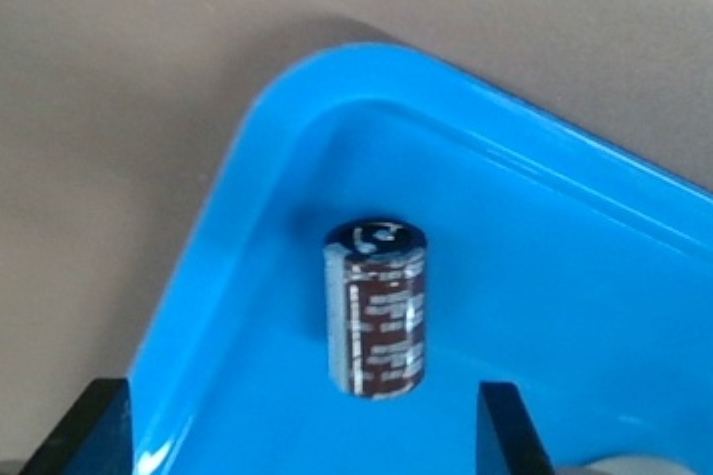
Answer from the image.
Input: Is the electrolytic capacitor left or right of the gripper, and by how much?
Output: 0.018 meters right
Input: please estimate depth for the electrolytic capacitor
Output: approx. 0.217 meters
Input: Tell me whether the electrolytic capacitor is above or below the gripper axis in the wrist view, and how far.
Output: 0.012 meters up
